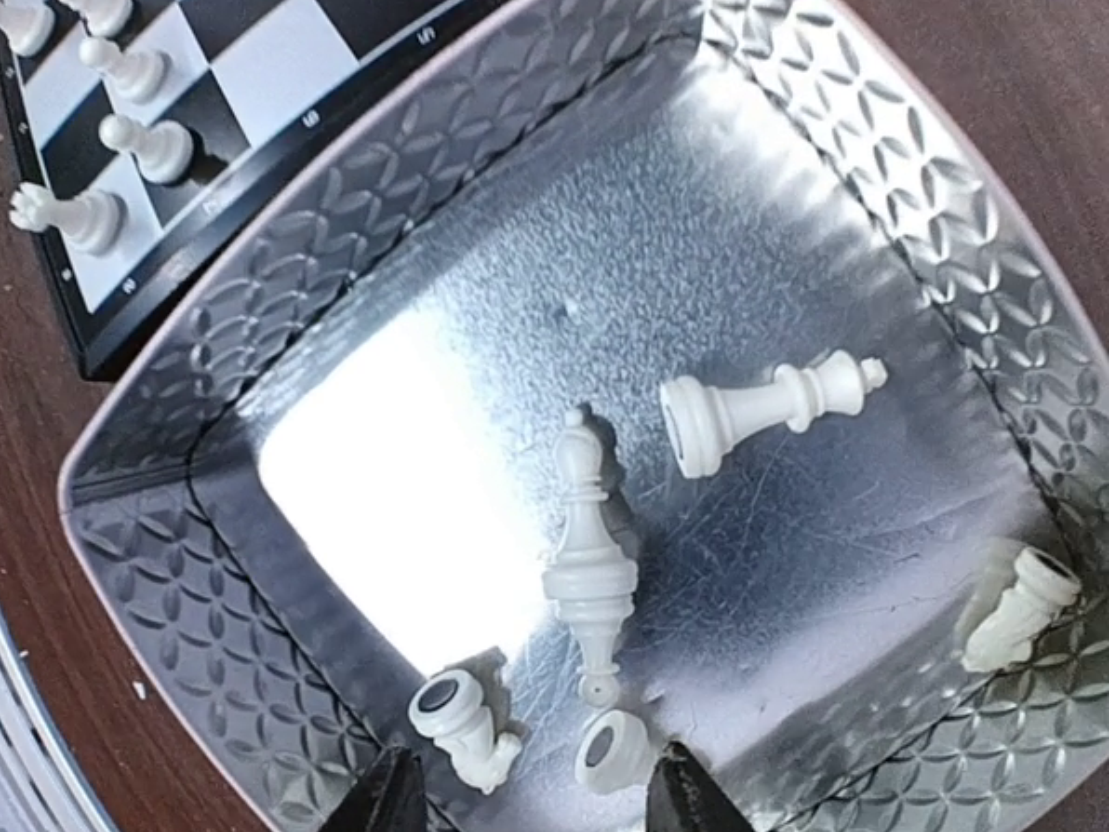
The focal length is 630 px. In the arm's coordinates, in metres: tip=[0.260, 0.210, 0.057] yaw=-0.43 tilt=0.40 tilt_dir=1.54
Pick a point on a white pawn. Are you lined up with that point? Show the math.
White pawn: at (590, 579)
Spot straight below the gripper: (565, 666)
Error right in the picture ~ 0.007 m
Error up in the picture ~ 0.026 m
Picture right, in the arm's axes = (cos(yaw), sin(yaw)) = (cos(-0.43), sin(-0.43)) = (0.909, -0.417)
Picture up, in the arm's axes = (-sin(yaw), cos(yaw)) = (0.417, 0.909)
Move = error right * picture right + error up * picture up = 0.007 * (0.909, -0.417) + 0.026 * (0.417, 0.909) = (0.017, 0.021) m
Target = tip + move = (0.260, 0.210) + (0.017, 0.021) = (0.277, 0.231) m
Distance to move = sqrt(0.017**2 + 0.021**2) = 0.027 m
Lined up (within 0.02 m)? 0.027 >= 0.02, so no
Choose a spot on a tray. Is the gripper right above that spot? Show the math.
Tray: at (618, 194)
Spot straight below the gripper: (565, 666)
Error right in the picture ~ 0.013 m
Error up in the picture ~ 0.104 m
Picture right, in the arm's axes = (cos(yaw), sin(yaw)) = (cos(-0.43), sin(-0.43)) = (0.909, -0.417)
Picture up, in the arm's axes = (-sin(yaw), cos(yaw)) = (0.417, 0.909)
Move = error right * picture right + error up * picture up = 0.013 * (0.909, -0.417) + 0.104 * (0.417, 0.909) = (0.055, 0.089) m
Target = tip + move = (0.260, 0.210) + (0.055, 0.089) = (0.315, 0.299) m
Distance to move = sqrt(0.055**2 + 0.089**2) = 0.105 m
Lined up (within 0.02 m)? 0.105 >= 0.02, so no
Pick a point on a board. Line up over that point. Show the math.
Board: at (272, 73)
Spot straight below the gripper: (565, 666)
Error right in the picture ~ -0.064 m
Error up in the picture ~ 0.140 m
Picture right, in the arm's axes = (cos(yaw), sin(yaw)) = (cos(-0.43), sin(-0.43)) = (0.909, -0.417)
Picture up, in the arm's axes = (-sin(yaw), cos(yaw)) = (0.417, 0.909)
Move = error right * picture right + error up * picture up = -0.064 * (0.909, -0.417) + 0.140 * (0.417, 0.909) = (0.000, 0.154) m
Target = tip + move = (0.260, 0.210) + (0.000, 0.154) = (0.260, 0.364) m
Distance to move = sqrt(0.000**2 + 0.154**2) = 0.154 m
Lined up to begin with (within 0.02 m)? 0.154 >= 0.02, so no
